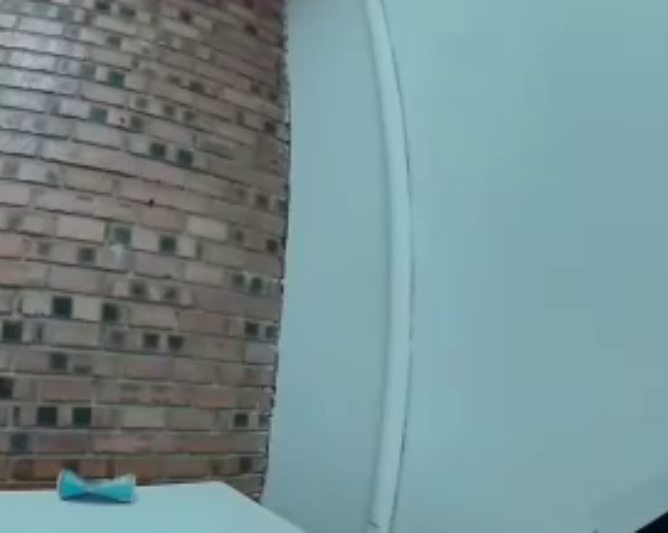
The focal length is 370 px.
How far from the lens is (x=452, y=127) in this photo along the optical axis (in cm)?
76.5

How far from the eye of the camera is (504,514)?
1.652ft

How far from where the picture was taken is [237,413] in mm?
869

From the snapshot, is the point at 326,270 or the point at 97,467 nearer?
the point at 97,467

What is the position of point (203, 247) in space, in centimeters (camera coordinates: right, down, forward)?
(-31.1, -5.5, 89.6)

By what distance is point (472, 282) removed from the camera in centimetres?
66.6

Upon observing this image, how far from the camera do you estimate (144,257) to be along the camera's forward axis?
78.4cm

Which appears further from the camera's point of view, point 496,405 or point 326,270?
point 326,270

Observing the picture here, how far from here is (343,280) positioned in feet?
2.893

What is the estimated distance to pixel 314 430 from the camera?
2.691 feet

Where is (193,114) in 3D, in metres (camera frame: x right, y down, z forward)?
(-0.340, -0.419, 0.963)

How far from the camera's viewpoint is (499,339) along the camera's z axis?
607mm

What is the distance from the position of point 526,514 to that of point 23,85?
4.173ft

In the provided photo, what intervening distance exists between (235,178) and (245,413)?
2.042 feet

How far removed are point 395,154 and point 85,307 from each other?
0.717m

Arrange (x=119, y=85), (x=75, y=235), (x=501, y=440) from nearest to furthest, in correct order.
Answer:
(x=501, y=440), (x=75, y=235), (x=119, y=85)

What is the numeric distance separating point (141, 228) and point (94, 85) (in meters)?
0.391

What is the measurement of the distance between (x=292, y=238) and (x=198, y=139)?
1.178ft

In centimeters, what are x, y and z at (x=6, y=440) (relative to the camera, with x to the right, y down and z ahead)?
(-63.4, 31.6, 48.2)

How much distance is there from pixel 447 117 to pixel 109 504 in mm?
948

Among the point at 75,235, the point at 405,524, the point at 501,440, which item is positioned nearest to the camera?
the point at 501,440

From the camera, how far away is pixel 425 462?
2.030 feet

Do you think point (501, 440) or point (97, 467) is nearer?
point (501, 440)
